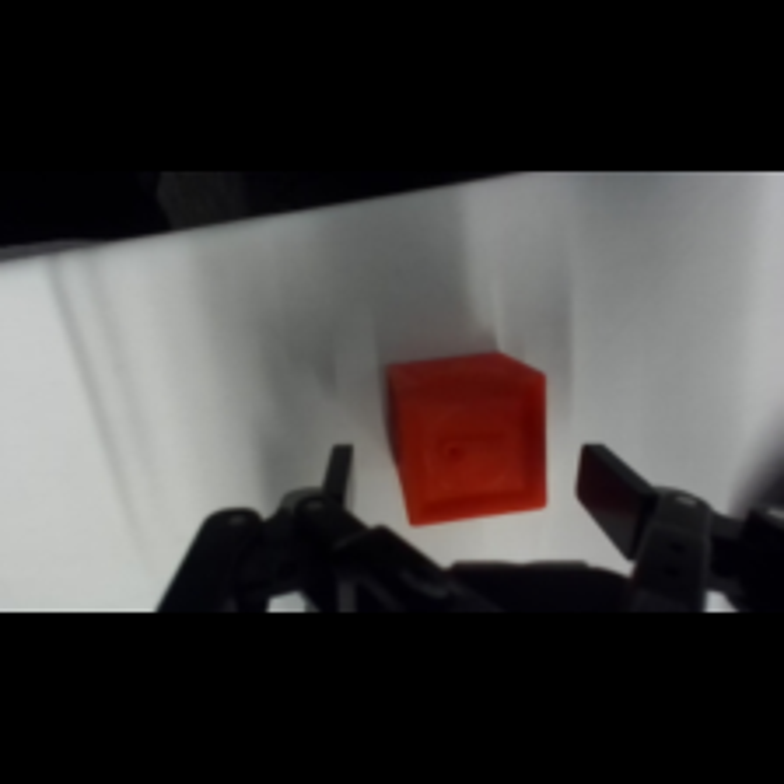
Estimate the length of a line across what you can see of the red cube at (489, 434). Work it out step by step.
Real size ≈ 5.7 cm
Edge pixels: (393, 445), (543, 428)
Apparent size = √((543 - 393)² + (445 - 428)²) = 151 px
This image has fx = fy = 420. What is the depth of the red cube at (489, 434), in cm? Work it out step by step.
Distance = focal length × real size / apparent size = 420 × 5.7 / 151 = 15.9 cm
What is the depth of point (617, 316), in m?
0.199
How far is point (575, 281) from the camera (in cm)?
19.4
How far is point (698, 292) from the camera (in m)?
0.198
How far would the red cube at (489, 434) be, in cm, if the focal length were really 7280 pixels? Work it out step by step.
Distance = focal length × real size / apparent size = 7280 × 5.7 / 151 = 274.8 cm
